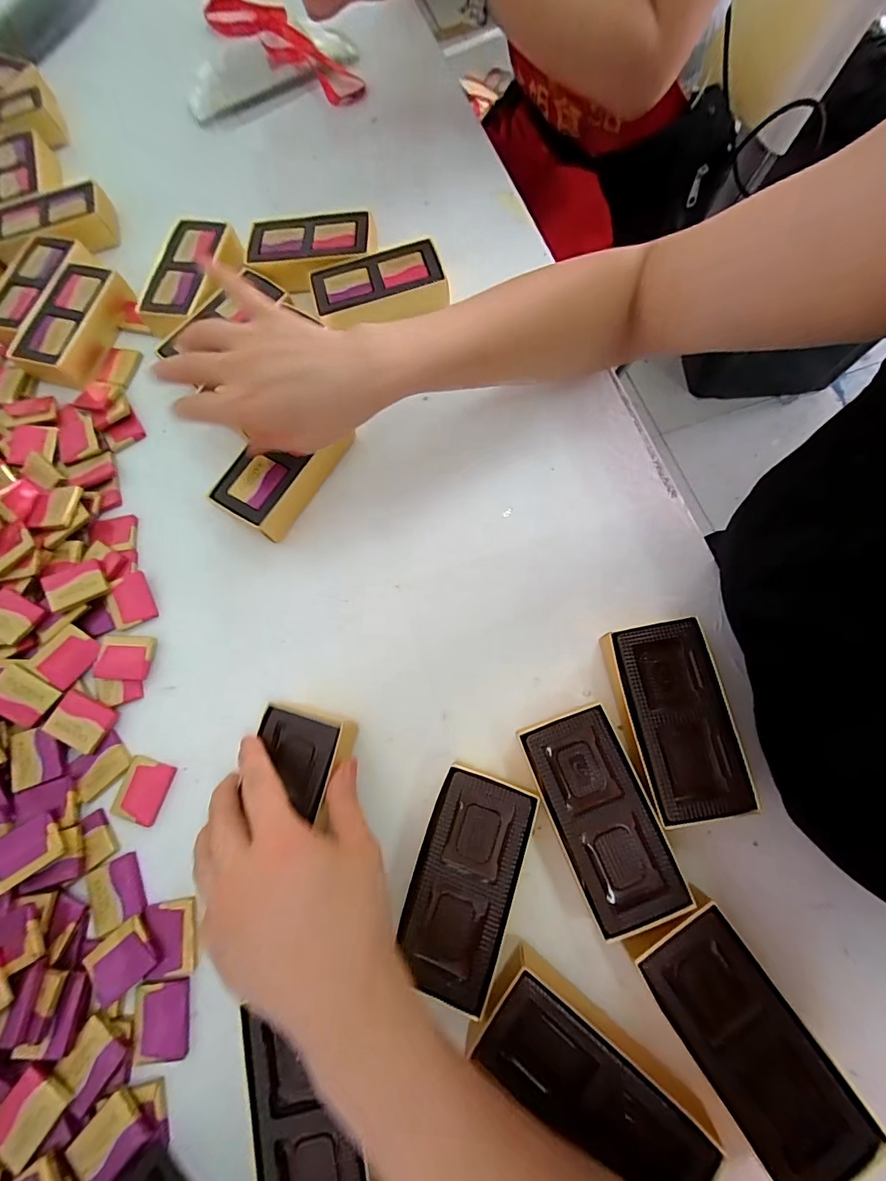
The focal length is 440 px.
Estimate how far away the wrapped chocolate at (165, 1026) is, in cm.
26.5
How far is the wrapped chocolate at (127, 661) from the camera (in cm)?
33.2
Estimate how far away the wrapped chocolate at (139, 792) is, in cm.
30.7
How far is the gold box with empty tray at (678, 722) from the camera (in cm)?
27.9
